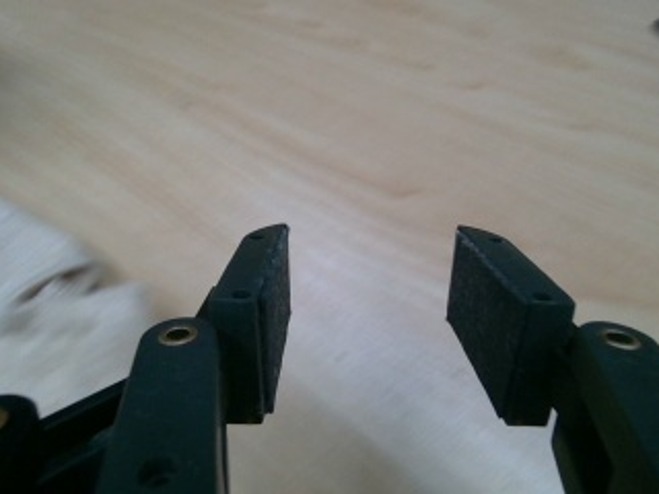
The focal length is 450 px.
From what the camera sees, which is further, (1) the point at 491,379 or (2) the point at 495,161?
(2) the point at 495,161

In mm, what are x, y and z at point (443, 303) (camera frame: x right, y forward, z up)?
(43, 167, -21)

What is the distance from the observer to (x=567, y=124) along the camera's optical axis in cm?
23.7

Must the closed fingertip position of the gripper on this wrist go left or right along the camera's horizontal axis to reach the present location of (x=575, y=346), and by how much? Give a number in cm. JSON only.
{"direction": "right", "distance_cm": 2.8}

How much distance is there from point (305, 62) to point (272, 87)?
1.27 inches

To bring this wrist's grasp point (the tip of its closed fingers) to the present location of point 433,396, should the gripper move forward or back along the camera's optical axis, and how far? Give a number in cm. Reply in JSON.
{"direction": "forward", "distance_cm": 3.4}

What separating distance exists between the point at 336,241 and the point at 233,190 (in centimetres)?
5.5

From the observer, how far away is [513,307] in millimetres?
74

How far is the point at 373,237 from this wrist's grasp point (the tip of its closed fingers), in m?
0.076

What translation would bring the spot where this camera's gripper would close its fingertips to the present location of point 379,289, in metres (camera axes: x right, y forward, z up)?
(0.009, 0.059, -0.010)

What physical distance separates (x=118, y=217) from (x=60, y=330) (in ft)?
0.180

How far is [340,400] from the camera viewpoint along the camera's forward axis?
0.145 metres

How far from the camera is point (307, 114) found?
0.239 m

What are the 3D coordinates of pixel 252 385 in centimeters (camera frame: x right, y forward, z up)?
(-1.3, 7.6, -2.3)

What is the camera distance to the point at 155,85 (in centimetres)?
25.5

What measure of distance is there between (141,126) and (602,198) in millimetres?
228

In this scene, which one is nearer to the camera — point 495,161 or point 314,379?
point 314,379

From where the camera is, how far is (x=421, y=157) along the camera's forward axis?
218 mm

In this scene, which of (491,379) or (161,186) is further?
(161,186)

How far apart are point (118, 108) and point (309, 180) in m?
0.118

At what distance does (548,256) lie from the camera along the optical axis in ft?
0.595

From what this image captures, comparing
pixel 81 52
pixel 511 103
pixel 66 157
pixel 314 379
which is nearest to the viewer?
pixel 314 379

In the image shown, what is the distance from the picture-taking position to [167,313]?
0.538 ft

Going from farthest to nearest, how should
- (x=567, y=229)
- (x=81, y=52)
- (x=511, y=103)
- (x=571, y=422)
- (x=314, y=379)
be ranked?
(x=81, y=52) → (x=511, y=103) → (x=567, y=229) → (x=314, y=379) → (x=571, y=422)

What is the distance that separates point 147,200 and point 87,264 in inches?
1.52

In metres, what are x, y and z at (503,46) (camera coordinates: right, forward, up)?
(0.113, 0.287, 0.130)

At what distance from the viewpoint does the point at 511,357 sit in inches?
2.95
